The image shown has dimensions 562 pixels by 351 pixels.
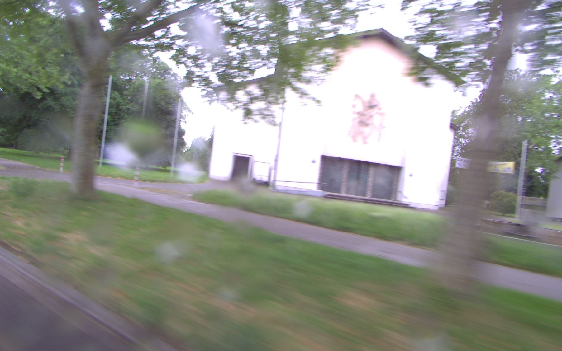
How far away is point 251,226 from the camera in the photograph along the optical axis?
25.6 feet

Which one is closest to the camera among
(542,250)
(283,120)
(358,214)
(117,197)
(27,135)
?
(542,250)

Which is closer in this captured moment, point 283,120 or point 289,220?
point 289,220

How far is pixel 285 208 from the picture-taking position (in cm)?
1130

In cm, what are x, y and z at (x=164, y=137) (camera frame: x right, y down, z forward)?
(-1221, -383, 3258)

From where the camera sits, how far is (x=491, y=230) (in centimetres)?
345

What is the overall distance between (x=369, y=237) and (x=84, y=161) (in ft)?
26.3

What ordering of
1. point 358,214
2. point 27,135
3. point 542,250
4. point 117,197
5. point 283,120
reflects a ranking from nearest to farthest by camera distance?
1. point 542,250
2. point 117,197
3. point 358,214
4. point 283,120
5. point 27,135

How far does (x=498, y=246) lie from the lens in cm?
825

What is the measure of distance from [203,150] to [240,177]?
147 feet

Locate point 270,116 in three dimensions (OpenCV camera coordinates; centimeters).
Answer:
(-43, -239, 1303)

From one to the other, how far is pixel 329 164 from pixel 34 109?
28.4 meters

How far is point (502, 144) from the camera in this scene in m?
3.36

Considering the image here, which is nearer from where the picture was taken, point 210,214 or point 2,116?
point 210,214

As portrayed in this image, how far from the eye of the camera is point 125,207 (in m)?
8.50

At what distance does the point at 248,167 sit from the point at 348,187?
11.5 metres

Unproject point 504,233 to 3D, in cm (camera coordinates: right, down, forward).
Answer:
(804, 202, 1092)

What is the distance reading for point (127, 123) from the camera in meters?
36.4

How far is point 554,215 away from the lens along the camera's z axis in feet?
132

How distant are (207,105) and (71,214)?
1004 centimetres

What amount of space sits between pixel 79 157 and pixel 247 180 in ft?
79.2

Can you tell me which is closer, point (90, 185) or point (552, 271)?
point (552, 271)

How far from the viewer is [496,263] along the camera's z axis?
7.09m
